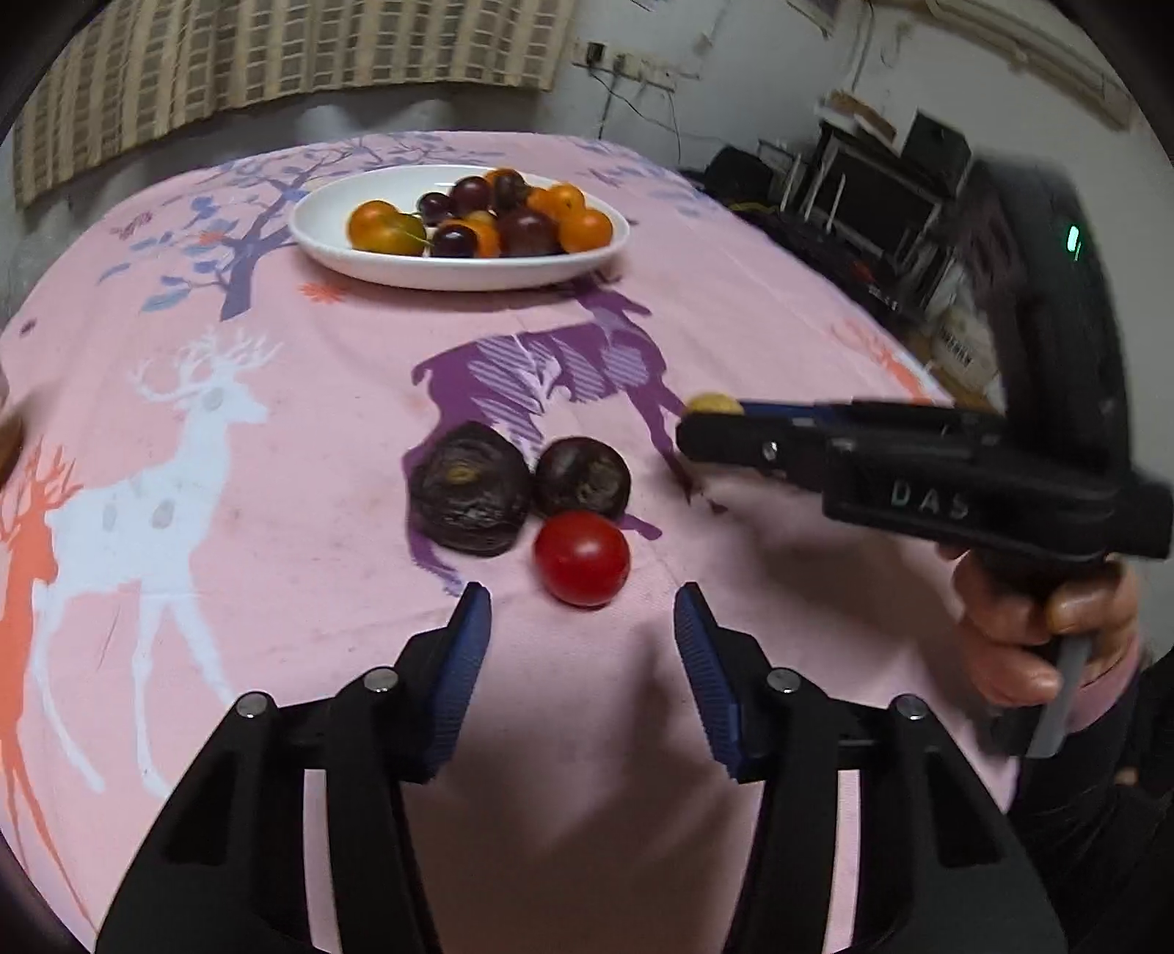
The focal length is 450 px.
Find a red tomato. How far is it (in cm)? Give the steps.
Position in the image: (580, 551)
Edge pixels: (538, 536), (625, 580)
Size in the image = sqrt((625 - 538)^2 + (580 - 536)^2) = 97 px
True size ≈ 3.0 cm
Distance = focal length * true size / size in the image = 450 * 3.0 / 97 = 13.9 cm
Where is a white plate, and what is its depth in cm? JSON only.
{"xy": [320, 216], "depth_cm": 25.5}
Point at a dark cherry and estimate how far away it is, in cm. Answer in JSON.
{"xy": [454, 240], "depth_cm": 20.4}
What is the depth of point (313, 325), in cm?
20.1
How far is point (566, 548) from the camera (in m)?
0.133
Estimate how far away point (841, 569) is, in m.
0.178
